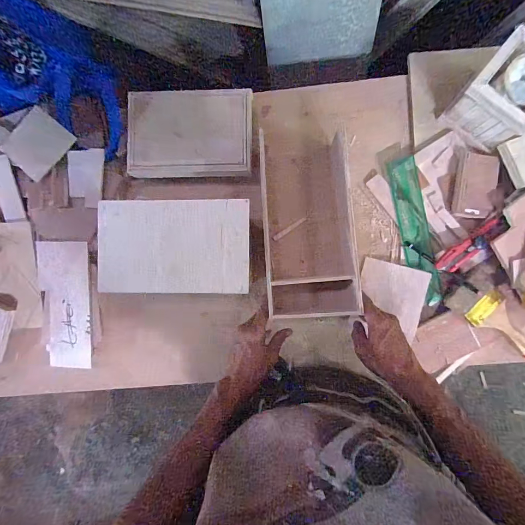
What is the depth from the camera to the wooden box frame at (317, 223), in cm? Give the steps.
Edges: (302, 133), (316, 316)
True size across the line of sight ≈ 30.0 cm
Size in the image = √((316 - 302)² + (316 - 133)²) = 184 px
Focal length ≈ 320 px
Depth = focal length × true size / size in the image = 320 × 30.0 / 184 = 52.2 cm
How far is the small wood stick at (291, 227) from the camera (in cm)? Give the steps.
Edges: (272, 240), (307, 217)
True size across the line of sight ≈ 7.5 cm
Size in the image = √((307 - 272)² + (240 - 217)²) = 42 px
Depth = focal length × true size / size in the image = 320 × 7.5 / 42 = 57.1 cm
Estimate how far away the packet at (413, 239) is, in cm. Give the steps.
Edges: (399, 157), (430, 307)
True size across the line of sight ≈ 26.7 cm
Size in the image = √((430 - 399)² + (307 - 157)²) = 153 px
Depth = focal length × true size / size in the image = 320 × 26.7 / 153 = 55.8 cm
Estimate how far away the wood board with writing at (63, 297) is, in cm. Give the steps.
Edges: (62, 241), (71, 368)
True size across the line of sight ≈ 23.1 cm
Size in the image = √((71 - 62)² + (368 - 241)²) = 127 px
Depth = focal length × true size / size in the image = 320 × 23.1 / 127 = 58.2 cm
